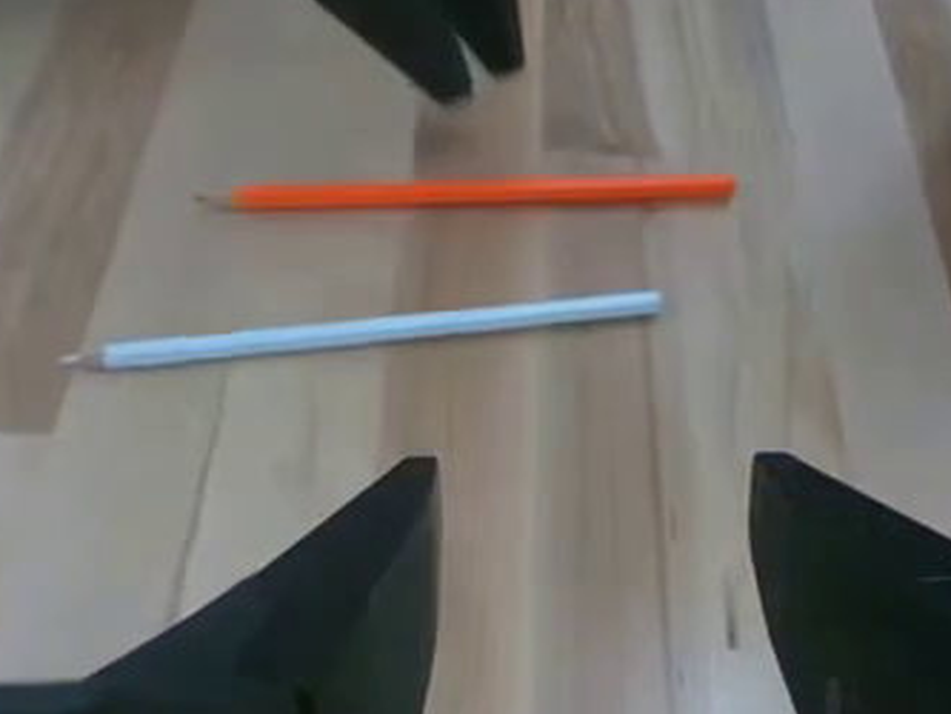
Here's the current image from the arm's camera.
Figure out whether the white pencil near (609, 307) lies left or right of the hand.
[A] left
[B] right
B

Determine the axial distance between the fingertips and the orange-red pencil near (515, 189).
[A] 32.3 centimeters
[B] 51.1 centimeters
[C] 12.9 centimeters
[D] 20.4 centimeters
D

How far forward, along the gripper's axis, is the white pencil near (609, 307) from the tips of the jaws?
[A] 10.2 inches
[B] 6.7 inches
B

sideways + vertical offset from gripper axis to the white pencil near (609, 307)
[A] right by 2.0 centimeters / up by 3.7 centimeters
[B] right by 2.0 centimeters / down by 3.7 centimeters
B

